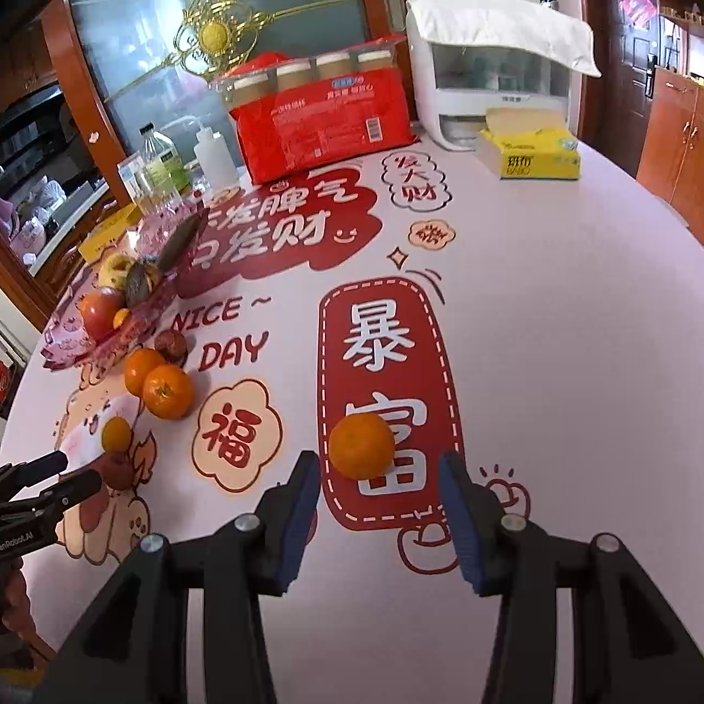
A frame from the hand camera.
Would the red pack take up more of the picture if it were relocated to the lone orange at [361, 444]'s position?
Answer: Yes.
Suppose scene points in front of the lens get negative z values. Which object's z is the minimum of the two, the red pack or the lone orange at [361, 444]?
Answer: The red pack.
